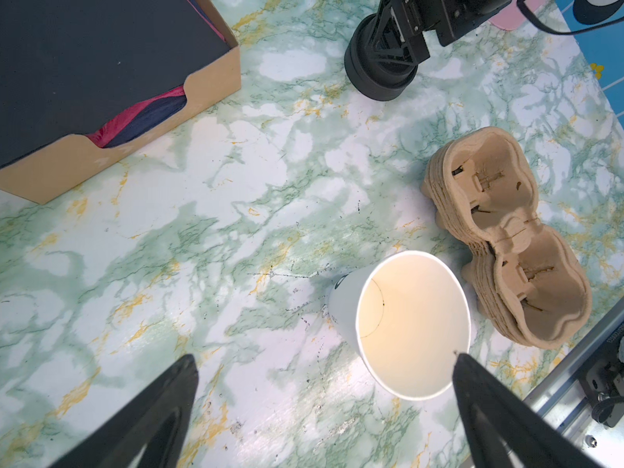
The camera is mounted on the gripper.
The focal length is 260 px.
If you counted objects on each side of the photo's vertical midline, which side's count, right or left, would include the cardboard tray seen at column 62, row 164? Left.
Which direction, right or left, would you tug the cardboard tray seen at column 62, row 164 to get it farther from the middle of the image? Left.
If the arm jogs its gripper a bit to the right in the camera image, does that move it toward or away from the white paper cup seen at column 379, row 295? Toward.
